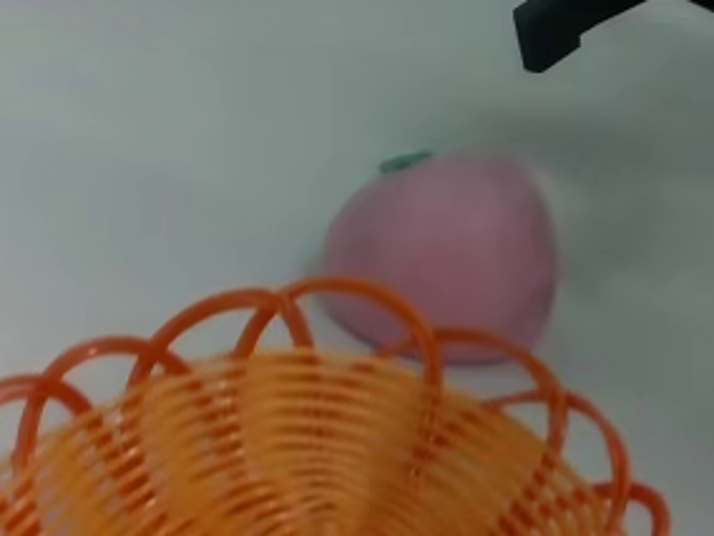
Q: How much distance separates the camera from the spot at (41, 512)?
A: The photo places the spot at (41, 512) at a depth of 27.3 cm.
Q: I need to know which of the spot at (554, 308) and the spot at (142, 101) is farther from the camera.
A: Comparing the spot at (142, 101) and the spot at (554, 308), the more distant object is the spot at (142, 101).
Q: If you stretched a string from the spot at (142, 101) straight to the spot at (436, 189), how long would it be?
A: The spot at (142, 101) and the spot at (436, 189) sit about 15.2 cm from each other.
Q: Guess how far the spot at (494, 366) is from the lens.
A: Seen from the camera, the spot at (494, 366) lies at a depth of 38.6 cm.
